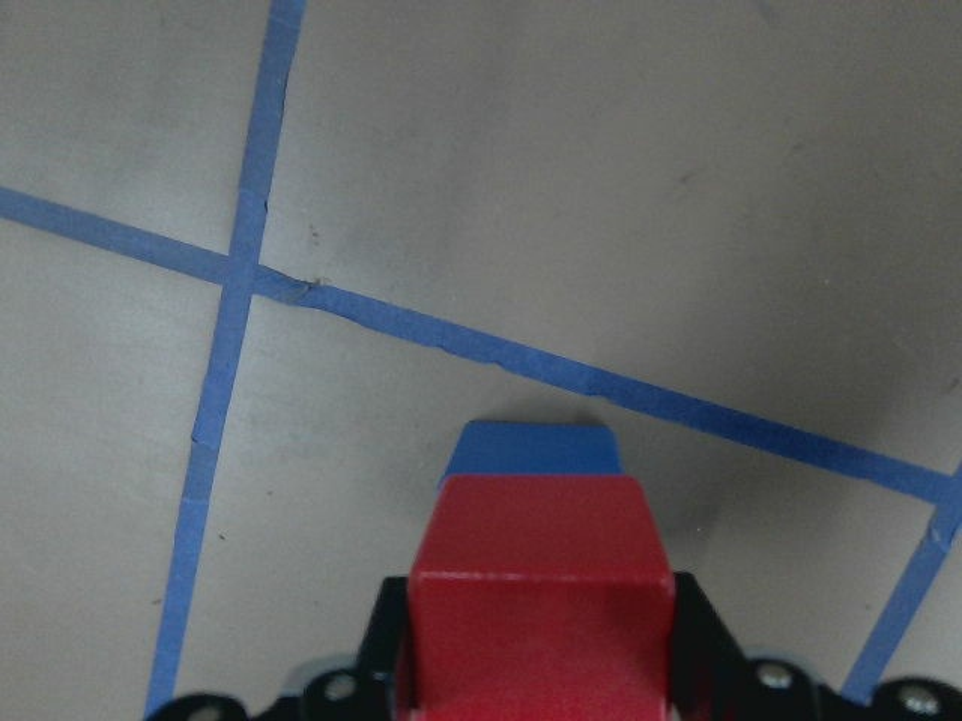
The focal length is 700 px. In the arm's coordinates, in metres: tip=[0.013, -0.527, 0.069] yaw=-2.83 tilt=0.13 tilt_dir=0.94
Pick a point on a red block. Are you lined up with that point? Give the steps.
Red block: at (543, 582)
Where the gripper would land: (535, 612)
Offset right in the picture ≈ 0.003 m
Offset up in the picture ≈ 0.019 m
Picture right, in the arm's axes = (cos(yaw), sin(yaw)) = (cos(-2.83), sin(-2.83)) = (-0.952, -0.307)
Picture up, in the arm's axes = (-sin(yaw), cos(yaw)) = (0.307, -0.952)
Move = offset right × picture right + offset up × picture up = 0.003 × (-0.952, -0.307) + 0.019 × (0.307, -0.952) = (0.003, -0.019) m
Target = tip + move = (0.013, -0.527) + (0.003, -0.019) = (0.016, -0.546) m
Distance to move = √(0.003² + (-0.019)²) = 0.019 m
Lined up (within 0.02 m)? 0.019 < 0.02, so yes
